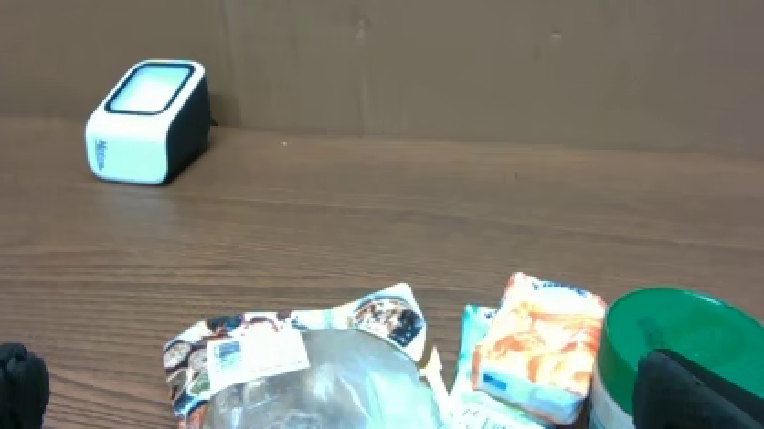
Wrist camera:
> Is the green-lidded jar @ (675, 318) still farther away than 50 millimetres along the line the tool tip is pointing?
yes
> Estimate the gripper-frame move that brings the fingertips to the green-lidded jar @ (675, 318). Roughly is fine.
Go 0.14 metres to the right, 0.09 metres down and 0.13 metres forward.
